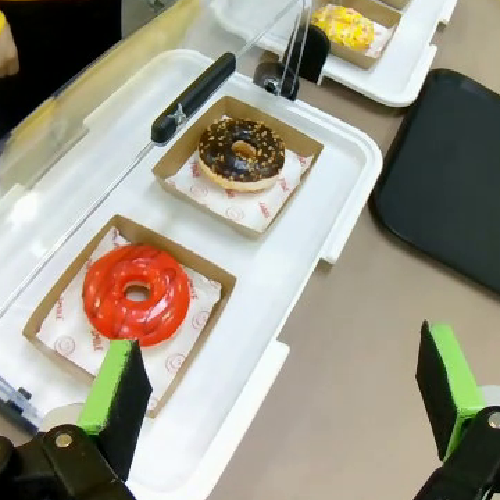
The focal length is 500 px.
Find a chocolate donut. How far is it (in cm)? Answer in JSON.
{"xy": [240, 153], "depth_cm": 52.4}
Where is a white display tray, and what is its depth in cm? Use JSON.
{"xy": [185, 445], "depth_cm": 36.6}
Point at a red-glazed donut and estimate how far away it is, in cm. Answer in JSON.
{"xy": [152, 320], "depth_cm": 39.3}
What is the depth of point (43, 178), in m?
0.292
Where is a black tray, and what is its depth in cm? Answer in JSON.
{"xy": [472, 190], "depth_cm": 58.6}
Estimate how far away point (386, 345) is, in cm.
45.1
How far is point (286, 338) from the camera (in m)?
0.442
